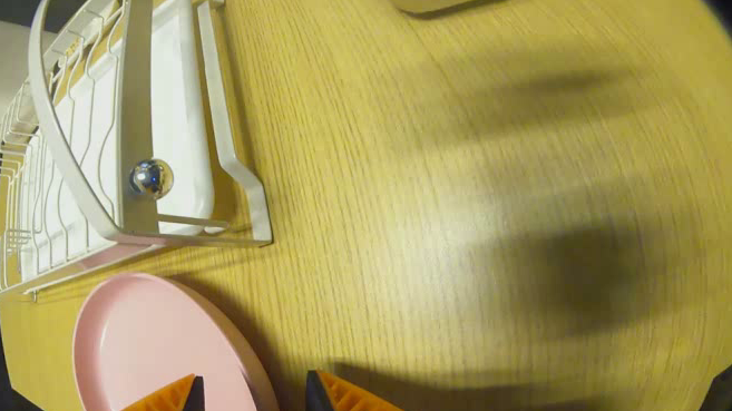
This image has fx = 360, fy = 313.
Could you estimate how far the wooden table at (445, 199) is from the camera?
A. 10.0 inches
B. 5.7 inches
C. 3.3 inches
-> B
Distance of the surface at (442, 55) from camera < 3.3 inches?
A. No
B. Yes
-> A
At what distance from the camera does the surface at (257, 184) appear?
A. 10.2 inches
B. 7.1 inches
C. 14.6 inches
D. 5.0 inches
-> B
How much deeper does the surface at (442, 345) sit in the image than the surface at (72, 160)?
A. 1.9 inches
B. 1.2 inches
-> A
